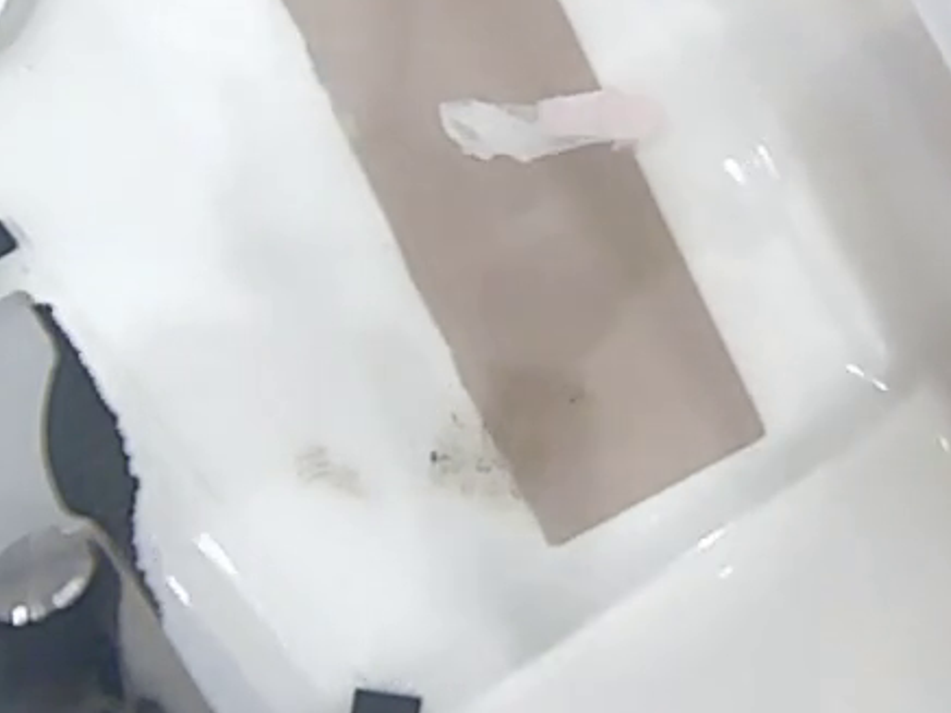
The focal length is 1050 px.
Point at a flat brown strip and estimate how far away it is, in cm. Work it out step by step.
Location: (456, 107)
Endpoints: (347, 130), (566, 21)
Apparent size = sqrt((566 - 347)**2 + (130 - 21)**2) = 245 px
True size ~ 5.7 cm
Distance = focal length * true size / apparent size = 1050 * 5.7 / 245 = 24.4 cm
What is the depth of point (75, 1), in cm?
23.0
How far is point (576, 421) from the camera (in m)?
0.260
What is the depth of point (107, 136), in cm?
23.4
